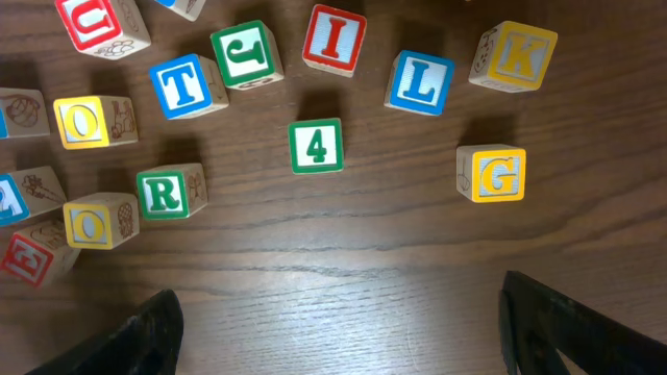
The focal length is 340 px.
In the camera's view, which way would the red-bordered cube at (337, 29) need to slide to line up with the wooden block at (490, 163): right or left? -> right
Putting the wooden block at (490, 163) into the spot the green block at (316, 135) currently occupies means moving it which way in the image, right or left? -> left
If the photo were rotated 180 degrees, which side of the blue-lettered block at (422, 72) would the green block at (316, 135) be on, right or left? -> right
